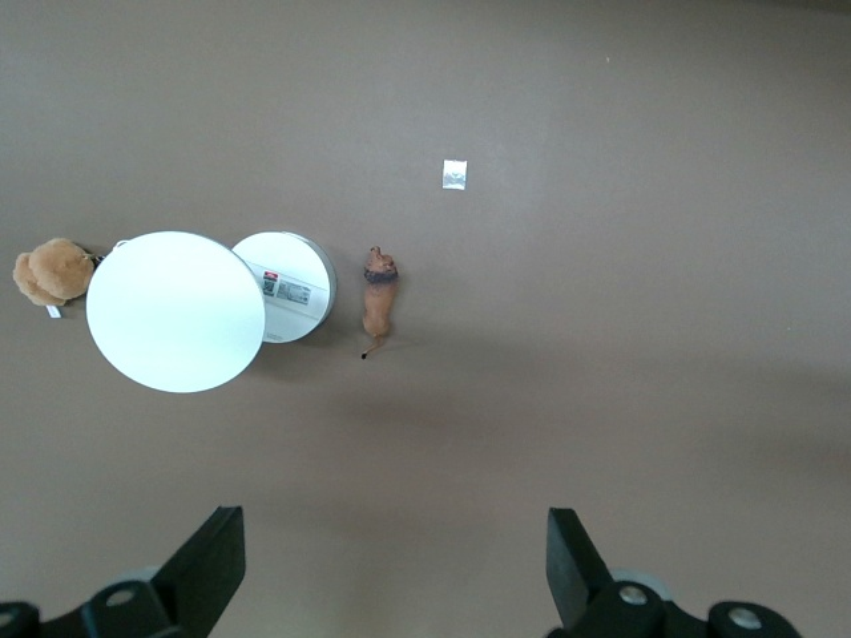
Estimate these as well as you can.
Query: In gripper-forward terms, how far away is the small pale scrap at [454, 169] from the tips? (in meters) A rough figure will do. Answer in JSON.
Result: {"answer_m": 0.40}
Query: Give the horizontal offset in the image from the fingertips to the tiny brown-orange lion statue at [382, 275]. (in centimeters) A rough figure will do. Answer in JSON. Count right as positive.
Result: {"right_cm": -4}
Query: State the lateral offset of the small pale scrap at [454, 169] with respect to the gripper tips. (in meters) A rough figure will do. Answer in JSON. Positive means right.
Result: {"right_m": 0.04}
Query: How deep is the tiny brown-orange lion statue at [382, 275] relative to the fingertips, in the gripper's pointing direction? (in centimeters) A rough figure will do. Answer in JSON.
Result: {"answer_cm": 34}
